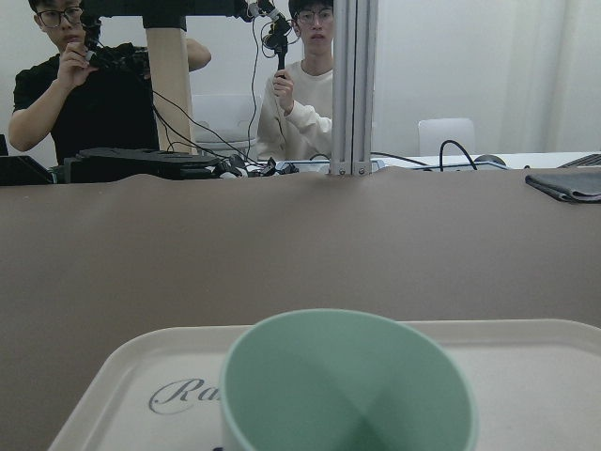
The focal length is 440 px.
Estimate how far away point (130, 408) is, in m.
0.229
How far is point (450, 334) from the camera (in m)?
0.280
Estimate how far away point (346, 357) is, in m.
0.182
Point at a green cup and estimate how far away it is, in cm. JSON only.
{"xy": [315, 380], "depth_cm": 18.4}
